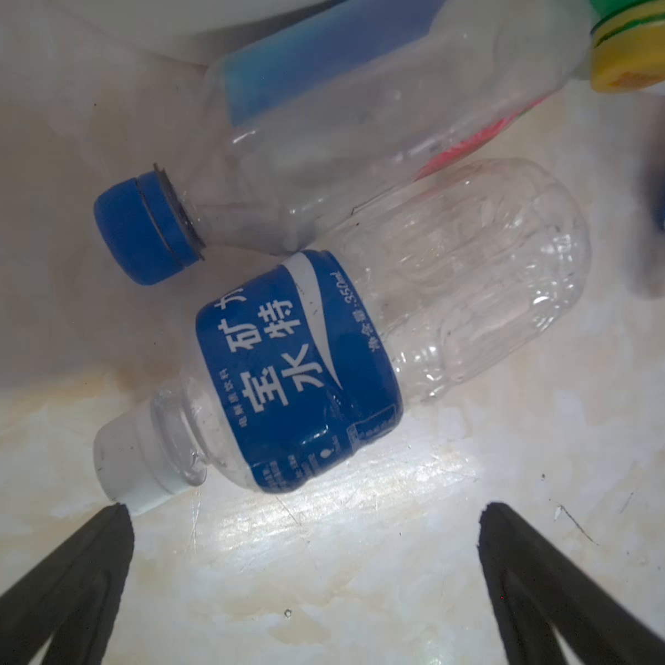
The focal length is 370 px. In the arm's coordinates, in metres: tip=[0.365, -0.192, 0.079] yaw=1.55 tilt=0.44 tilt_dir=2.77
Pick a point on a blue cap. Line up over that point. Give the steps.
Blue cap: pixel (138, 220)
Spot straight below the gripper: (290, 500)
Error right in the picture ≈ -0.044 m
Error up in the picture ≈ 0.076 m
Picture right, in the arm's axes = (cos(yaw), sin(yaw)) = (cos(1.55), sin(1.55)) = (0.021, 1.000)
Picture up, in the arm's axes = (-sin(yaw), cos(yaw)) = (-1.000, 0.021)
Move = error right × picture right + error up × picture up = -0.044 × (0.021, 1.000) + 0.076 × (-1.000, 0.021) = (-0.077, -0.042) m
Goal = tip + move = (0.365, -0.192) + (-0.077, -0.042) = (0.288, -0.234) m
Distance to move = √((-0.077)² + (-0.042)²) = 0.088 m
Lined up before moving (within 0.02 m)? 0.088 ≥ 0.02, so no
